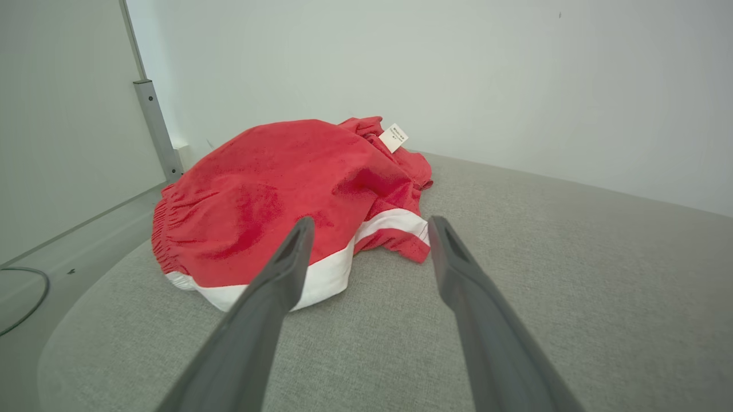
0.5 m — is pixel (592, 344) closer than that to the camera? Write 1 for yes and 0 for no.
1
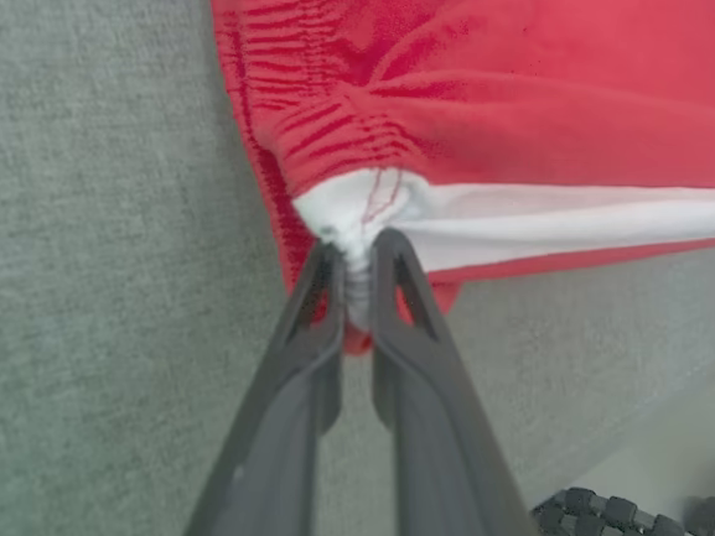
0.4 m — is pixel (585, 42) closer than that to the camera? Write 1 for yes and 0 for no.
1
